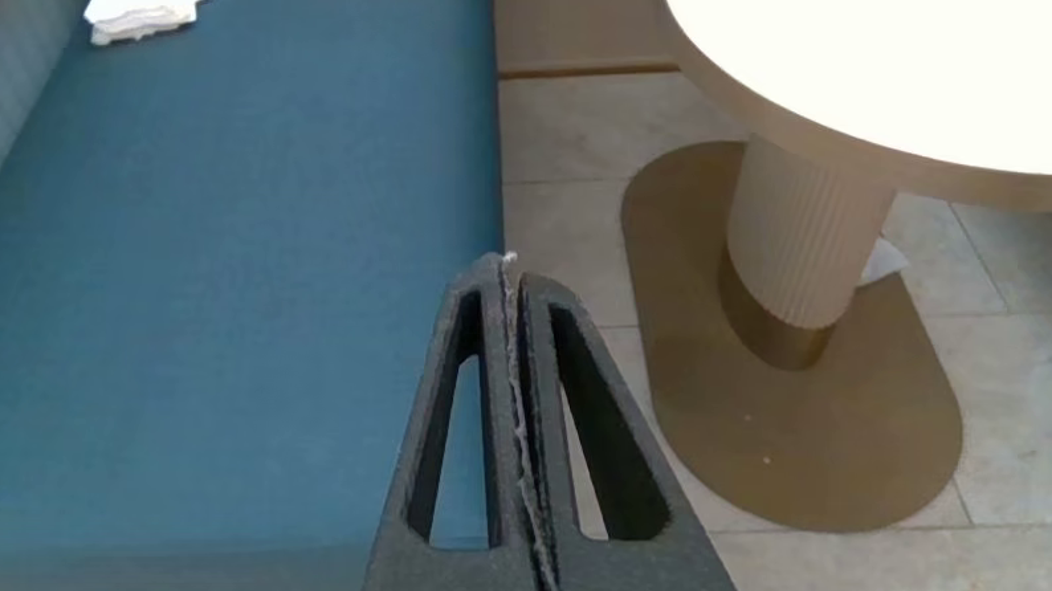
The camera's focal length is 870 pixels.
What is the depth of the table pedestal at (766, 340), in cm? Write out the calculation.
Actual span ~ 40.4 cm
Edge pixels: (648, 364), (916, 310)
Apparent span = sqrt((916 - 648)**2 + (364 - 310)**2) = 273 px
Depth = focal length * actual span / apparent span = 870 * 40.4 / 273 = 128.7 cm
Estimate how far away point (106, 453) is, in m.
0.635
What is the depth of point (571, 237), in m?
1.400
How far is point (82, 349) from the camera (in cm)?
70.6
